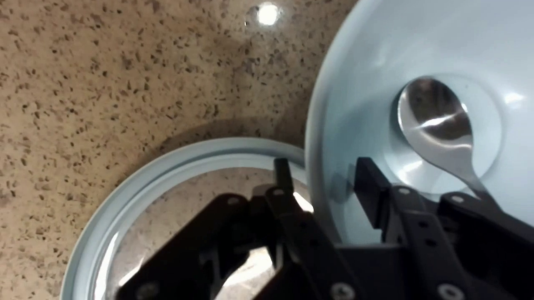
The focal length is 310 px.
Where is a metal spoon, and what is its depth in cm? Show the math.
Location: (438, 121)
Edge pixels: (413, 149), (472, 132)
Apparent span = sqrt((472 - 413)**2 + (149 - 132)**2) = 61 px
Real span ~ 3.7 cm
Distance = focal length * real span / apparent span = 310 * 3.7 / 61 = 18.8 cm
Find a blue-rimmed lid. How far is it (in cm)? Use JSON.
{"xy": [89, 241], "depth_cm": 17.1}
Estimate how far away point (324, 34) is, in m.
0.190
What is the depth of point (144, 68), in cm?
17.5
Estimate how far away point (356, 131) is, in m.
0.172
